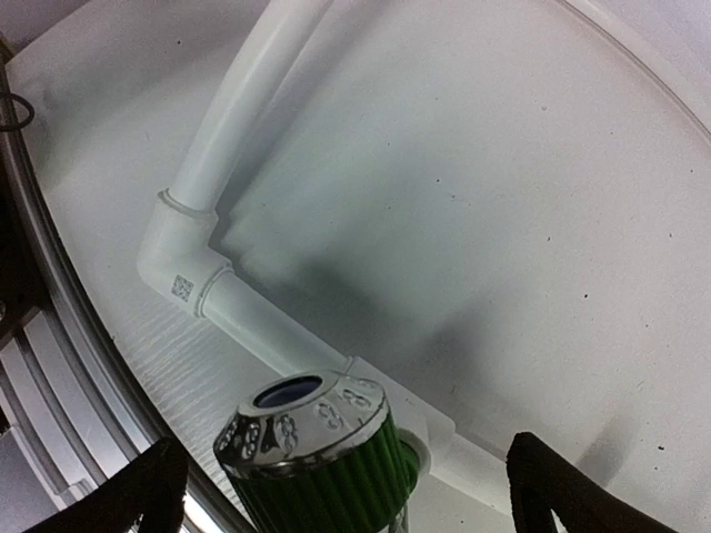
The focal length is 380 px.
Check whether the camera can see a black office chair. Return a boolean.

false

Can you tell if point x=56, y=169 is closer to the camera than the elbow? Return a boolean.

false

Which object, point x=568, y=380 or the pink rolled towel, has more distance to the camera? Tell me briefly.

No pink rolled towel in view, so I can't say.

